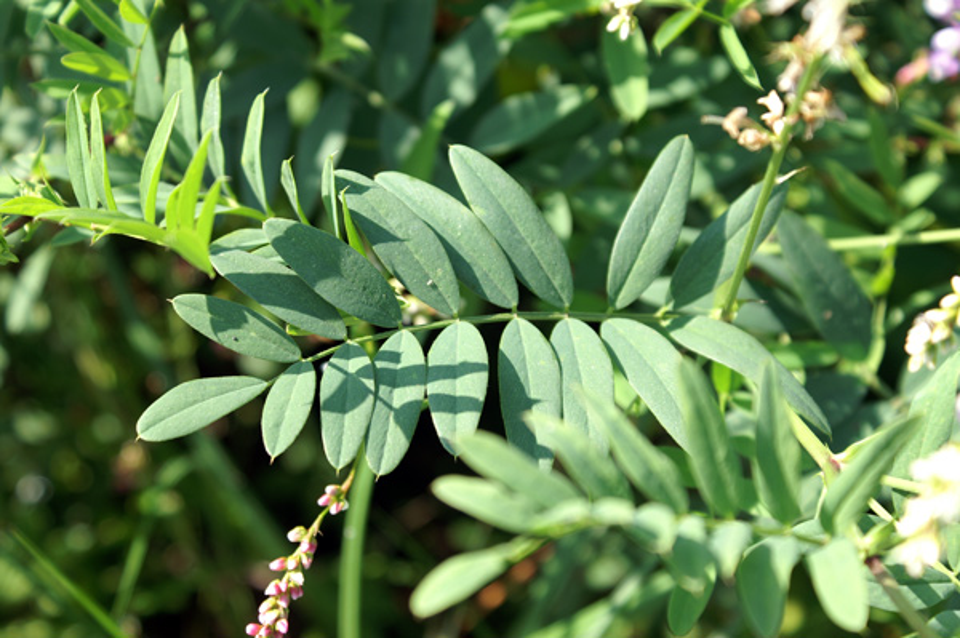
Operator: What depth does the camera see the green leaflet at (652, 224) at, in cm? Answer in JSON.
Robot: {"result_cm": 25.0}
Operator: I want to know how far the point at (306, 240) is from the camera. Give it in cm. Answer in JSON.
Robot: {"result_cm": 23.2}
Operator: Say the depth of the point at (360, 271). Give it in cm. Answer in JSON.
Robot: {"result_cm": 23.7}
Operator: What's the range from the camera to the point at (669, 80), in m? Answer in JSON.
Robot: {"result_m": 0.320}
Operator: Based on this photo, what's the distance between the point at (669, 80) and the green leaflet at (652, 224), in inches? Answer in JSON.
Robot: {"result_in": 3.2}
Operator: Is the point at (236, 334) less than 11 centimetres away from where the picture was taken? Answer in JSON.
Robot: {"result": false}
